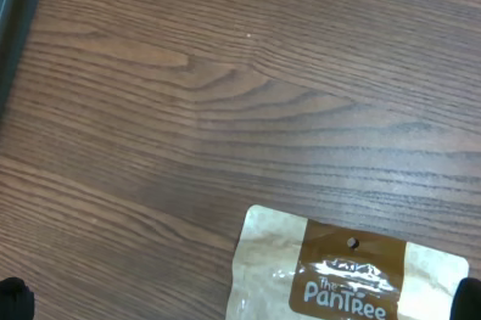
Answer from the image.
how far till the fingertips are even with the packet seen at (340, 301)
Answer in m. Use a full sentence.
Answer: In the gripper's forward direction, the gap from the tips to the packet seen at (340, 301) measures 0.126 m.
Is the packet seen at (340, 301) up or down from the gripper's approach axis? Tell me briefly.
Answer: It's down in the gripper's frame.
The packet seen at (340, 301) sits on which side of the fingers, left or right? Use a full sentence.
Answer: Relative to the end effector, the packet seen at (340, 301) falls on the right.
